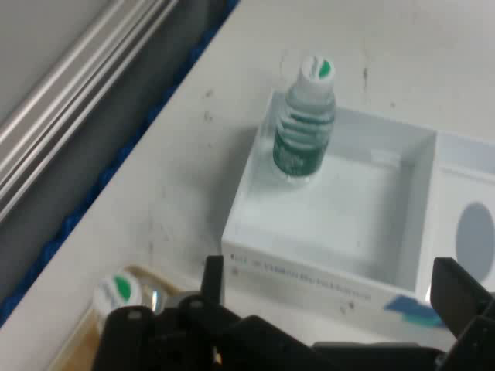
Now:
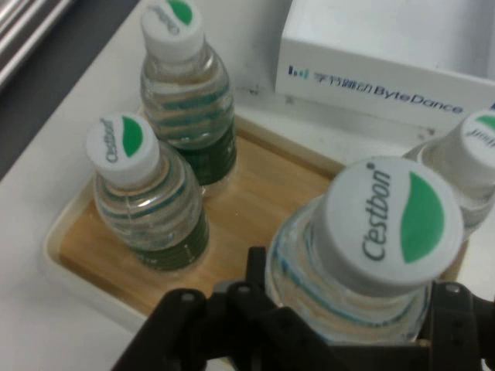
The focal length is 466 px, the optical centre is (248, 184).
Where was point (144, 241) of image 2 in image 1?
out of view
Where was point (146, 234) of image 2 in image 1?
out of view
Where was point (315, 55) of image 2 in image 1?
[250, 253]
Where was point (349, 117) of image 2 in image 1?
[284, 289]
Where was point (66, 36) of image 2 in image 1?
[50, 187]
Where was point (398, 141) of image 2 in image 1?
[324, 313]
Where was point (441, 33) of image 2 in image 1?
[364, 210]
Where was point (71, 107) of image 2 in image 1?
[48, 276]
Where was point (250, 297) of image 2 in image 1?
on the gripper
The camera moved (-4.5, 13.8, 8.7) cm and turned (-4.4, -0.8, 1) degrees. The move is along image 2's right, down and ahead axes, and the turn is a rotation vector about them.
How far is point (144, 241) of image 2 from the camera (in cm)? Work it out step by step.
Same point in image 1: out of view, so can't triangulate
Depth by eye ≈ 28.0 cm
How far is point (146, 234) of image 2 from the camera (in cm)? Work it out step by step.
Same point in image 1: out of view, so can't triangulate
Depth by eye ≈ 27.1 cm
